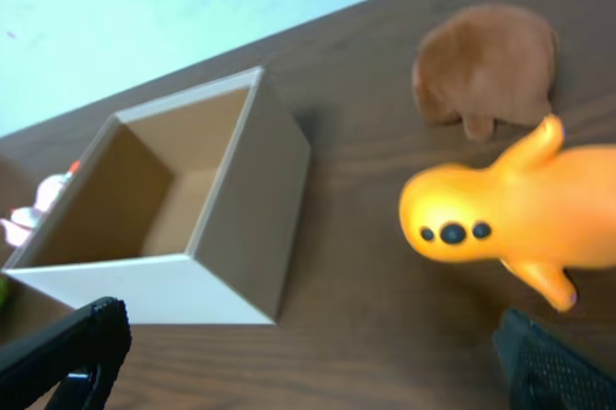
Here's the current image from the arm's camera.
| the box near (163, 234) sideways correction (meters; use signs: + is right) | -0.15 |
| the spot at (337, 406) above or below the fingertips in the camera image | below |
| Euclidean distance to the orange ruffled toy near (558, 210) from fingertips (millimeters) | 161 |
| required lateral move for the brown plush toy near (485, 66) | right |
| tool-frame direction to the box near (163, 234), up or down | down |
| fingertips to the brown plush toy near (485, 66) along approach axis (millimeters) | 216 |
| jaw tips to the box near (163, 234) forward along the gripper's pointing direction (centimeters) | 28 |
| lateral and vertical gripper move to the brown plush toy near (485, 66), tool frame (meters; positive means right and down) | 0.12, -0.04 |
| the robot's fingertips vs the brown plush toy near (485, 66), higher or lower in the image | lower |
